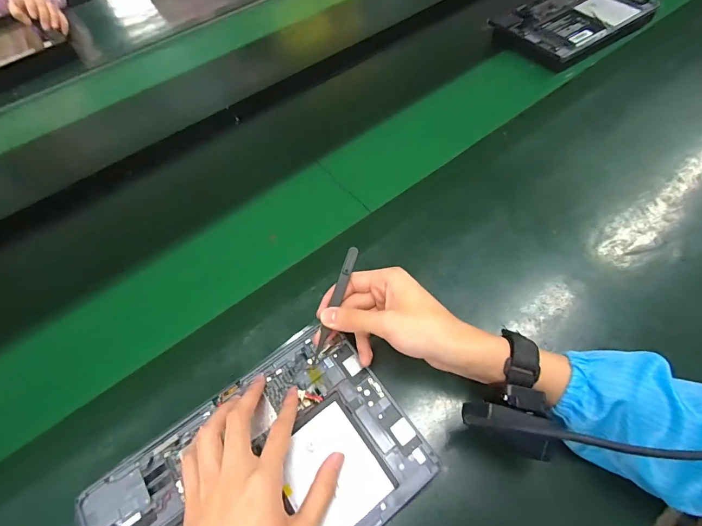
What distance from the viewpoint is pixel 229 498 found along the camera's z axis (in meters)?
0.261

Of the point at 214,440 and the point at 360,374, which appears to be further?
the point at 360,374

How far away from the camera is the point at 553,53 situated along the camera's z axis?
572 millimetres

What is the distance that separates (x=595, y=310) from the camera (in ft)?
1.252

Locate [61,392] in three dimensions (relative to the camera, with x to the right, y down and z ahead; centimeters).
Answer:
(-34.7, 15.6, 46.4)

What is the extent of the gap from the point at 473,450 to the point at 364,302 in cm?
16.5

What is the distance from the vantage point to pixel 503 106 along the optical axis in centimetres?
61.8

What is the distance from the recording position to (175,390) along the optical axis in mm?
384

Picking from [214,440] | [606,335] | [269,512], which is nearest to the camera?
[269,512]

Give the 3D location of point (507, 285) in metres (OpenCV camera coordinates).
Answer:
(0.176, 0.025, 0.406)

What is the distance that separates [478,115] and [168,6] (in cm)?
88.1

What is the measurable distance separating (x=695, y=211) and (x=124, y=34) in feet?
7.257

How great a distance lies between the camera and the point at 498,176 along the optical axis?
0.490 metres

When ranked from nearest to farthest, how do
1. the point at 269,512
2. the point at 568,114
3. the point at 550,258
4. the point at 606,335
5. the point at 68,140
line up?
the point at 269,512
the point at 606,335
the point at 550,258
the point at 568,114
the point at 68,140

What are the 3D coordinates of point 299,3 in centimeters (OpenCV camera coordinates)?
(-19.4, -101.2, 143.7)

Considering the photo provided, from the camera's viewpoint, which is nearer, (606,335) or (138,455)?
(138,455)

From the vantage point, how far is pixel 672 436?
0.851 ft

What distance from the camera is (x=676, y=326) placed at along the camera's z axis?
36.4 centimetres

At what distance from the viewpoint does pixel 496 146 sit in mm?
507

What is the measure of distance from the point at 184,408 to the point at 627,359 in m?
0.403

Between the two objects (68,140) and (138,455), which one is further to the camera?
(68,140)

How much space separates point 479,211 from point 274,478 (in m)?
0.363

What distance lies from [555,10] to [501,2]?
0.466 ft
